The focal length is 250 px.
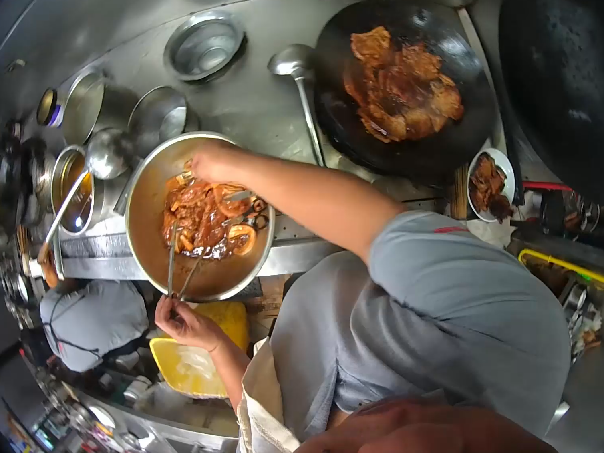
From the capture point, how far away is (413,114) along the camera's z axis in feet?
1.650

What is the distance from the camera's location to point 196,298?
1.542ft

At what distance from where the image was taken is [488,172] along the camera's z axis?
56.8 cm

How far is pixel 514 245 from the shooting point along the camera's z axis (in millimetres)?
1293

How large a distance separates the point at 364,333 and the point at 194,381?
1207 mm

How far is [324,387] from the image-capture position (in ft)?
0.655

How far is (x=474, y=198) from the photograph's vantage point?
0.583 meters

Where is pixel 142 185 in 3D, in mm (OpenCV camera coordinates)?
(-376, -92, 483)

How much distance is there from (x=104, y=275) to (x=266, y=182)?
31.10 inches

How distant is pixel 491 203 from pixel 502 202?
0.042 m

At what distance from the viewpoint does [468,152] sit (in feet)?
1.805

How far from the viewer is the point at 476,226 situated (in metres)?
0.870

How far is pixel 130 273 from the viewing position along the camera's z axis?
63.0cm

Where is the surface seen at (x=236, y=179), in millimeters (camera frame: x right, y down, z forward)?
(-92, -66, 333)

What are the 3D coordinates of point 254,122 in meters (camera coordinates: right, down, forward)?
(-0.126, -0.271, 0.596)
